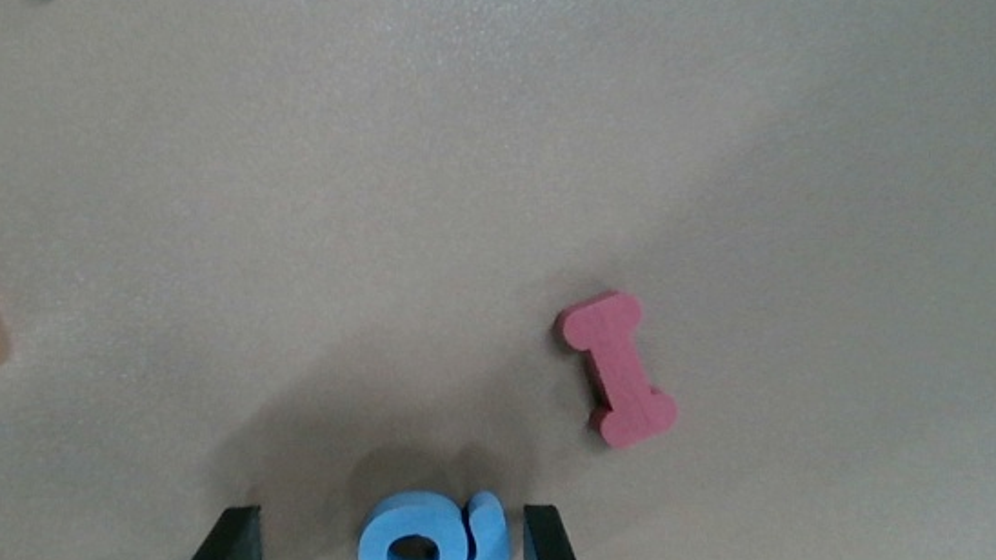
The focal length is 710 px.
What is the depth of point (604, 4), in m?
0.148
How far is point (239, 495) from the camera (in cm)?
15.6
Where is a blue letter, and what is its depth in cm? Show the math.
Pixel: (440, 550)
Edge pixels: (357, 550), (509, 550)
Span in the image = 509 - 357 = 152 px
Actual span ≈ 3.3 cm
Distance from the camera = focal length · actual span / span in the image = 710 · 3.3 / 152 = 15.4 cm
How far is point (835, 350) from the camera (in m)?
0.160
